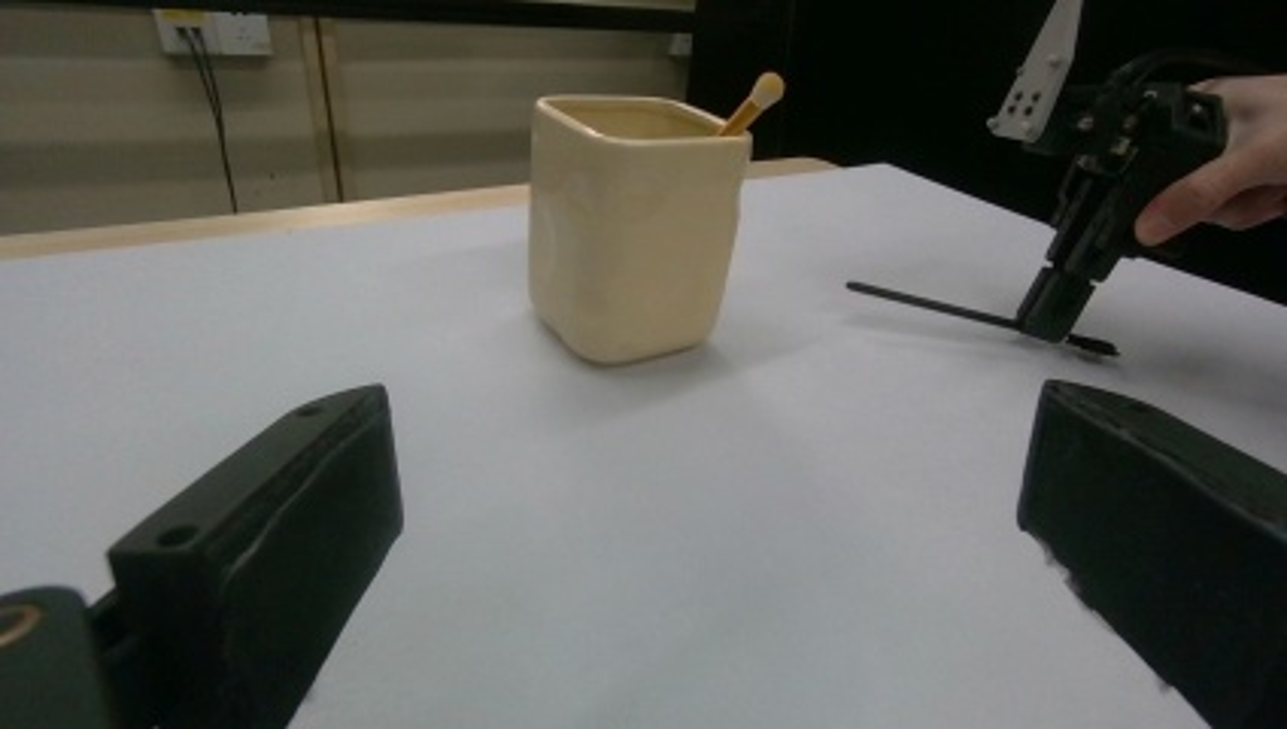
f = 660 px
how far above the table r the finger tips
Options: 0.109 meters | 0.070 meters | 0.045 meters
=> 0.109 meters
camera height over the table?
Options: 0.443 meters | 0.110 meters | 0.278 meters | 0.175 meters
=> 0.175 meters
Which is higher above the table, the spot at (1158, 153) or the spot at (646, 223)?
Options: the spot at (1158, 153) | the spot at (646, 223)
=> the spot at (1158, 153)
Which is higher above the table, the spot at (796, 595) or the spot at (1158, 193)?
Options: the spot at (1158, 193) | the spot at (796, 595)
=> the spot at (1158, 193)
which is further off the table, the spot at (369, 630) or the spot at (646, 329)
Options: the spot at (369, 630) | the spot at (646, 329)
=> the spot at (646, 329)
